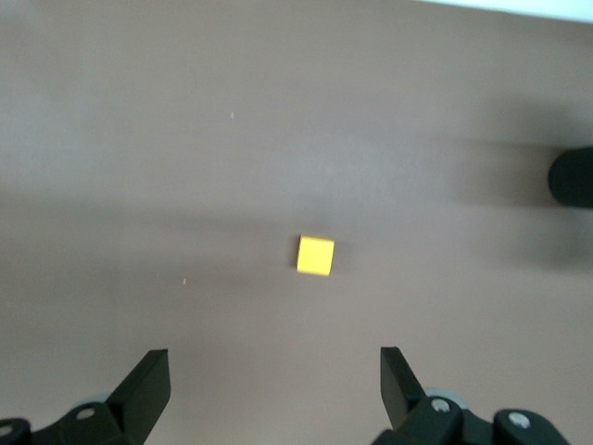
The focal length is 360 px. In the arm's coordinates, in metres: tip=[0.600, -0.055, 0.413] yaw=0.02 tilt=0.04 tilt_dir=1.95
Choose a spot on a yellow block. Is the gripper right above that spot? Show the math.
Yellow block: at (316, 250)
Spot straight below the gripper: (293, 241)
Offset right in the image ~ 0.035 m
Offset up in the image ~ -0.009 m
Image right, in the arm's axes = (cos(yaw), sin(yaw)) = (cos(0.02), sin(0.02)) = (1.000, 0.020)
Image up, in the arm's axes = (-sin(yaw), cos(yaw)) = (-0.020, 1.000)
Move = offset right * image right + offset up * image up = 0.035 * (1.000, 0.020) + (-0.009) * (-0.020, 1.000) = (0.035, -0.008) m
New position = tip + move = (0.600, -0.055) + (0.035, -0.008) = (0.635, -0.063) m
Length of the move = sqrt(0.035**2 + (-0.008)**2) = 0.036 m
Lined up (within 0.02 m)? 0.036 >= 0.02, so no
